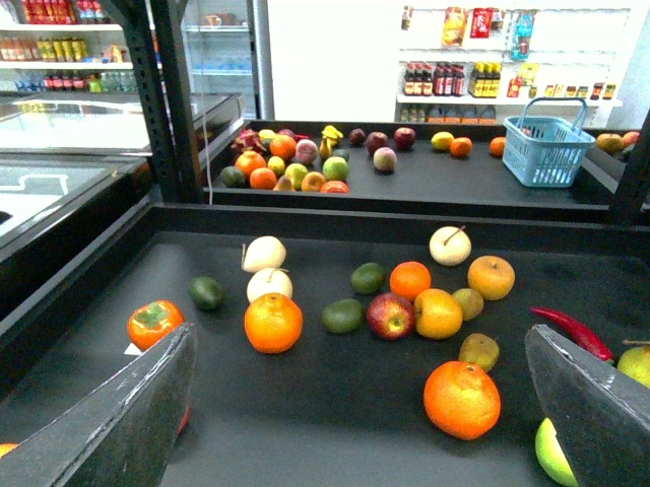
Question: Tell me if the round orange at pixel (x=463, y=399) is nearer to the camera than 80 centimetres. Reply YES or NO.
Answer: YES

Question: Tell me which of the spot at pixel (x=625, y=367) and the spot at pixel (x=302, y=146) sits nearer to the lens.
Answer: Pretty sure it's the spot at pixel (x=625, y=367).

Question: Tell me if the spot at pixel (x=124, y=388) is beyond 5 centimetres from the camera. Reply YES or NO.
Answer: YES

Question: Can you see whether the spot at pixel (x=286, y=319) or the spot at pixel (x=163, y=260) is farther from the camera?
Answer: The spot at pixel (x=163, y=260) is further.

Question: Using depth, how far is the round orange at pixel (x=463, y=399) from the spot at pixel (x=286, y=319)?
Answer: My estimate is 29 centimetres.

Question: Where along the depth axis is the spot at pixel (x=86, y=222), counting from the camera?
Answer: Depth: 88 centimetres.

